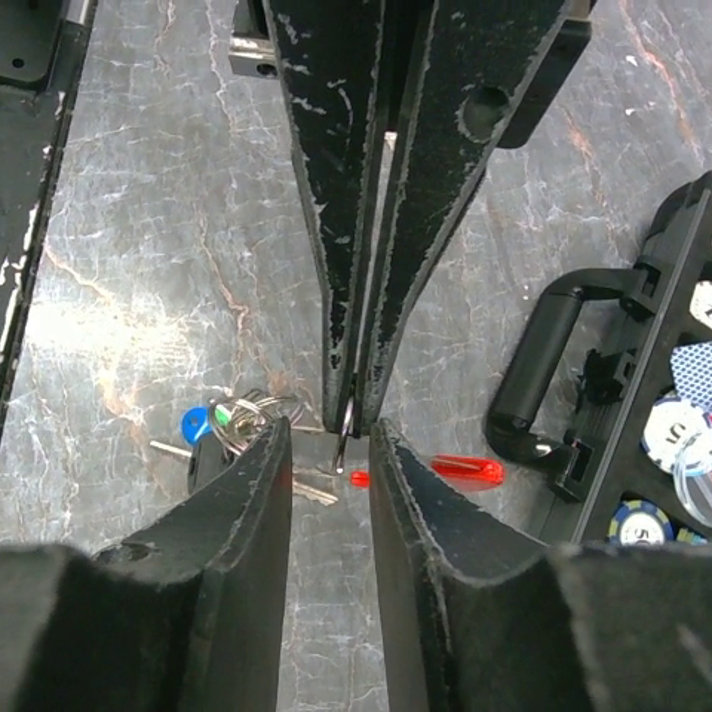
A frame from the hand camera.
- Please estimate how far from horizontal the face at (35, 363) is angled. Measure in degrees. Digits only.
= 0
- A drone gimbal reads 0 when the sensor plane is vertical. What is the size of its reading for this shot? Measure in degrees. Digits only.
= 69
